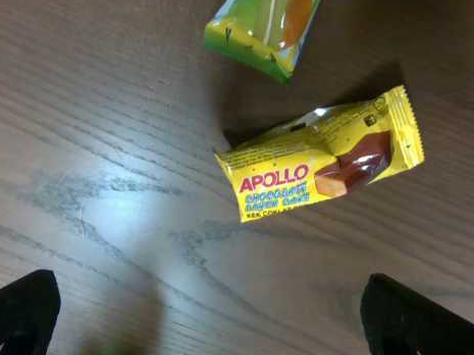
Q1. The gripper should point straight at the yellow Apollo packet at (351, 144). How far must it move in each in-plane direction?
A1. right 8cm and up 1cm

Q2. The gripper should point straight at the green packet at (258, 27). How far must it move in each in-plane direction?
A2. right 3cm and up 6cm

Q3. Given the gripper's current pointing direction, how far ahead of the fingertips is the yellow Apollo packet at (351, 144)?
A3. 9cm

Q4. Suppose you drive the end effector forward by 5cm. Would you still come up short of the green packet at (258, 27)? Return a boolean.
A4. true

